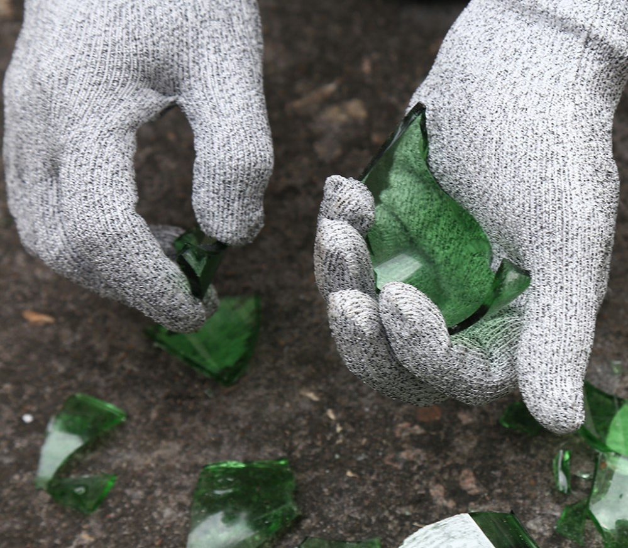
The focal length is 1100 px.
**How big is the depth gap between pixel [286, 249] and pixel [552, 174]?
1) 0.14 m 2) 0.22 m**
1

**how far apart pixel [286, 249] and the green glass shard seen at [432, 234]
1) 0.23 m 2) 0.42 m 3) 0.13 m 4) 0.07 m**
3

**Checking: how far is the green glass shard seen at [432, 234] from my camera right now?
1) 0.32 m 2) 0.46 m**
2

**Say how far pixel [413, 157] is from pixel [563, 93].
1) 0.07 m 2) 0.32 m 3) 0.69 m 4) 0.14 m**
1

